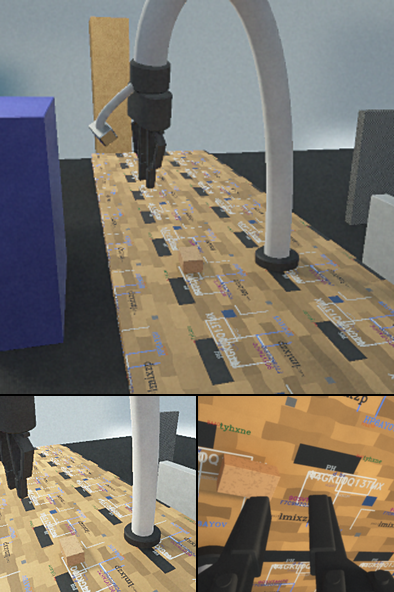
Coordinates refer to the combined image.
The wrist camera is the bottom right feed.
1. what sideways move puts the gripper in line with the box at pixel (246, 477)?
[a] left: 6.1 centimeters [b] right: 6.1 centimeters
a
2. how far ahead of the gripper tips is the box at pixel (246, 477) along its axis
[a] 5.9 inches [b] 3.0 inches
a
